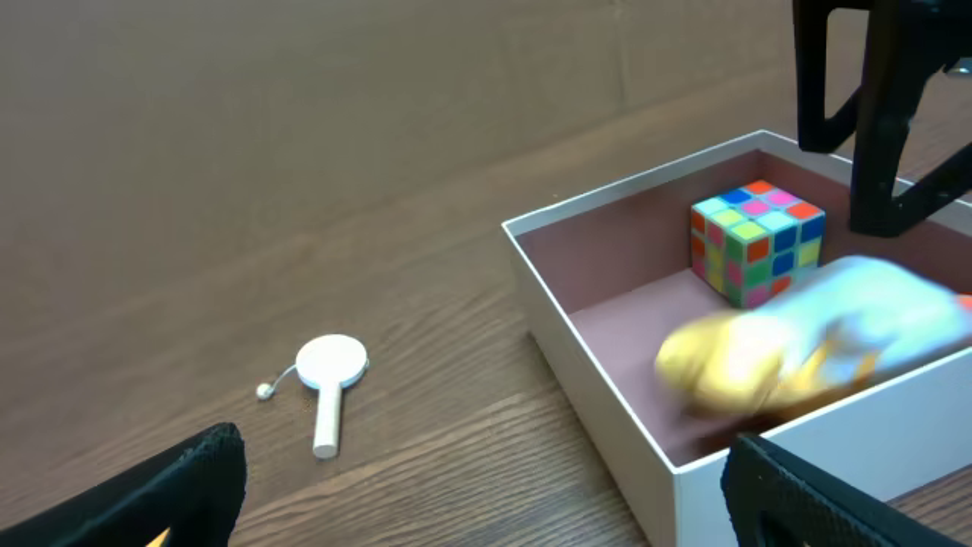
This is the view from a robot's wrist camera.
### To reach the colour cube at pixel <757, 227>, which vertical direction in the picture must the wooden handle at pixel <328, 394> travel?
up

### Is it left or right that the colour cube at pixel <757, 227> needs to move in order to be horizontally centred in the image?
left

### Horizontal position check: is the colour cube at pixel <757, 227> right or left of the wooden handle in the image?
right

